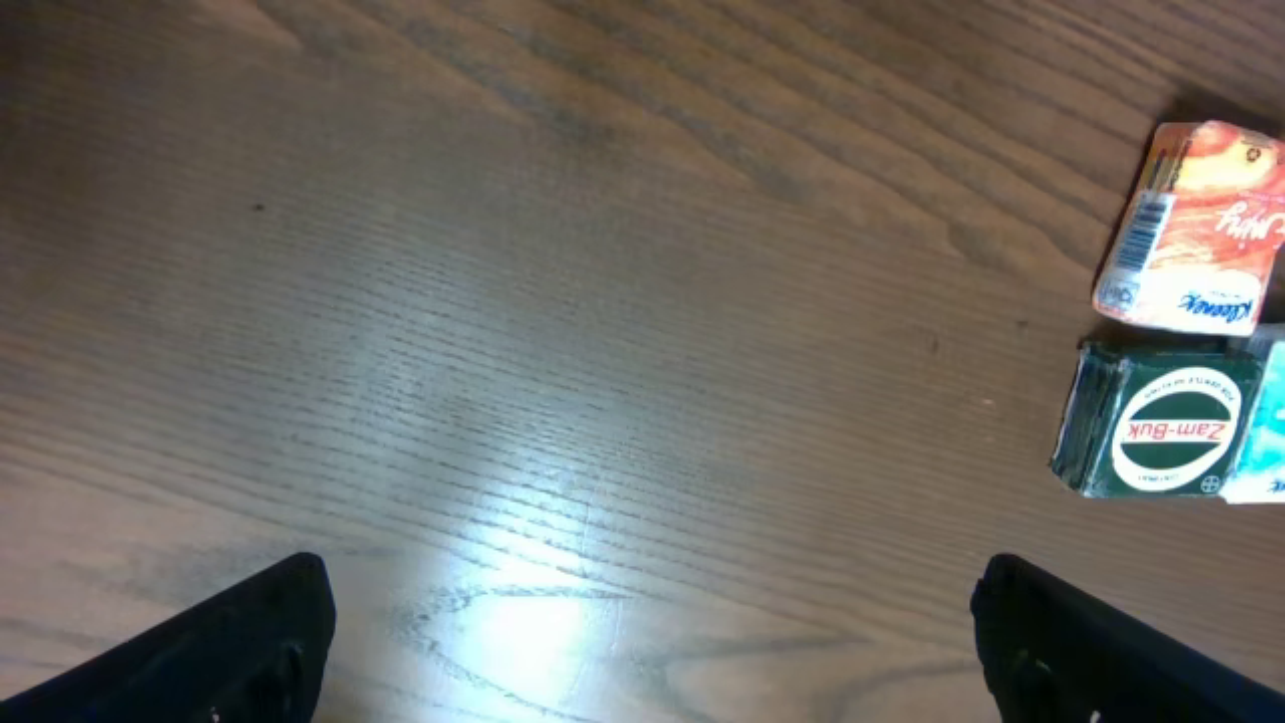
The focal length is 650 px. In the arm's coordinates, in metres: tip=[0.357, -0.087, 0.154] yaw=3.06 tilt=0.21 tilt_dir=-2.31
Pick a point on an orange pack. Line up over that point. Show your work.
Orange pack: at (1201, 229)
Where the gripper would land: (590, 328)
Offset right in the picture ≈ 0.221 m
Offset up in the picture ≈ 0.041 m
Picture right, in the arm's axes = (cos(yaw), sin(yaw)) = (cos(3.06), sin(3.06)) = (-0.997, 0.082)
Picture up, in the arm's axes = (-sin(yaw), cos(yaw)) = (-0.082, -0.997)
Move = offset right × picture right + offset up × picture up = 0.221 × (-0.997, 0.082) + 0.041 × (-0.082, -0.997) = (-0.224, -0.023) m
Goal = tip + move = (0.357, -0.087) + (-0.224, -0.023) = (0.133, -0.110) m
Length of the move = √((-0.224)² + (-0.023)²) = 0.225 m
Lined up before the move (within 0.02 m)? 0.225 ≥ 0.02, so no
